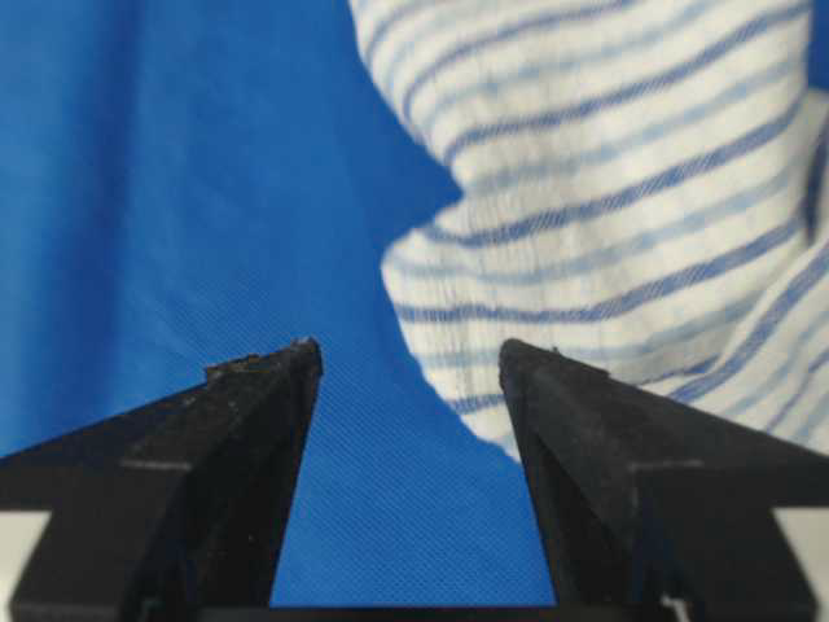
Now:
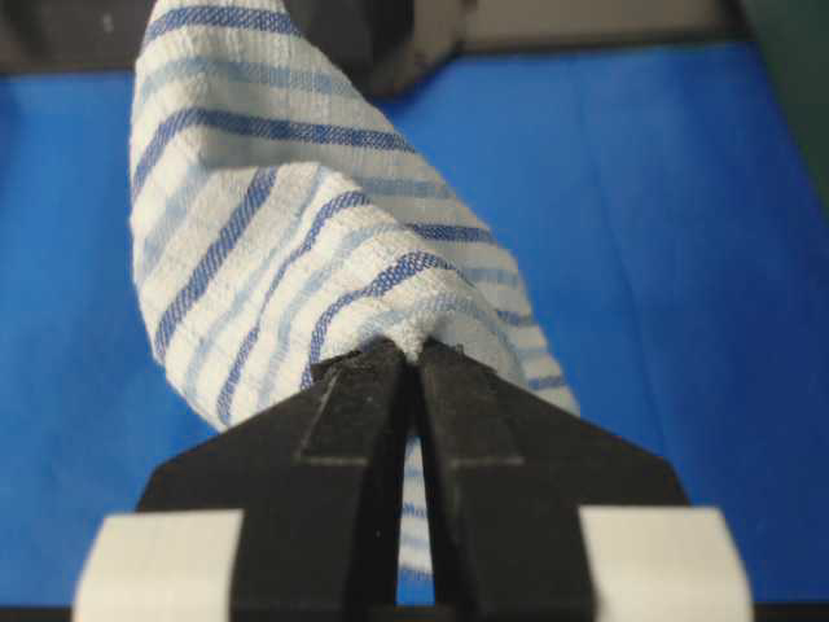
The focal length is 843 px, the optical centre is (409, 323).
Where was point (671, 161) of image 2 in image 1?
out of view
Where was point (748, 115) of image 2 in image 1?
out of view
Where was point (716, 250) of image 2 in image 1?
out of view
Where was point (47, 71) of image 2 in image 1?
out of view
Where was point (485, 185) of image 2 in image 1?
out of view
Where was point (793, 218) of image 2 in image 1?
out of view
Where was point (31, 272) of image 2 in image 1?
out of view
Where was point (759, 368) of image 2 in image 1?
out of view
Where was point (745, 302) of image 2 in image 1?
out of view
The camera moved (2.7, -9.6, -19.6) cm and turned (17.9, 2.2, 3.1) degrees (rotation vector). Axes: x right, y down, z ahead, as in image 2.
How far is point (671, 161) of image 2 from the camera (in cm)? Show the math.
In image 1: out of view, so can't triangulate
Estimated depth ≈ 50.0 cm
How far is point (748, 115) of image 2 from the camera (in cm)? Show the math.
In image 1: out of view, so can't triangulate
Estimated depth ≈ 51.6 cm
